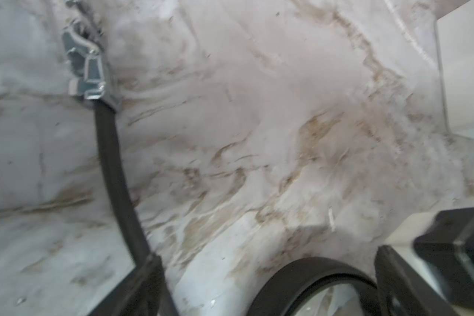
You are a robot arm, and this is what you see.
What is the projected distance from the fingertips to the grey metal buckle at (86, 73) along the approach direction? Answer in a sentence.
Along the tool axis, the grey metal buckle at (86, 73) sits beyond the tool tip by 8 centimetres.
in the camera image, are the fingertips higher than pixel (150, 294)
Yes.
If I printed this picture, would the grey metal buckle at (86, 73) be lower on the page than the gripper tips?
No.
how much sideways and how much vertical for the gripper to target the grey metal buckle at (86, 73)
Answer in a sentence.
Centering the claw on the grey metal buckle at (86, 73) means moving it 10 centimetres to the left and 5 centimetres up.
